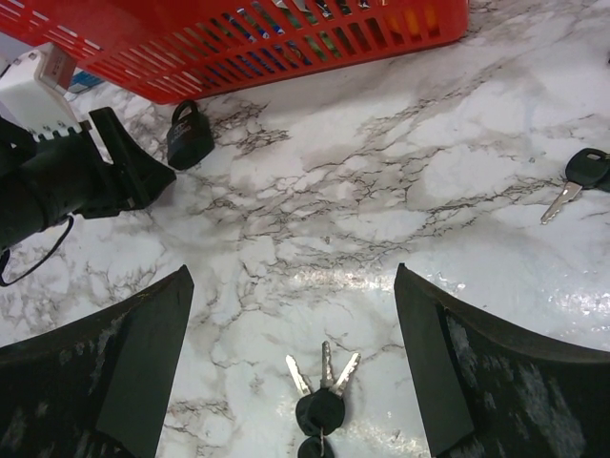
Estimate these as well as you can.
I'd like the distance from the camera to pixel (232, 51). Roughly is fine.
That's 0.34 metres.
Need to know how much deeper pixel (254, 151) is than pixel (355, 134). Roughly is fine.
Roughly 0.06 metres farther from the camera.
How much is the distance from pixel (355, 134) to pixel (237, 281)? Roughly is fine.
I get 0.18 metres.
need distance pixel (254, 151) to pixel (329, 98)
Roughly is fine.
It's about 0.10 metres.
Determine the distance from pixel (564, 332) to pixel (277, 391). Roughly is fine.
Approximately 0.22 metres.
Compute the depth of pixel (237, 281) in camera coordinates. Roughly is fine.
Estimated at 0.36 metres.
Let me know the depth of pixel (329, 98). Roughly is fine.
0.36 metres or so.
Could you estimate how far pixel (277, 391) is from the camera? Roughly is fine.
The camera is 0.31 metres from pixel (277, 391).
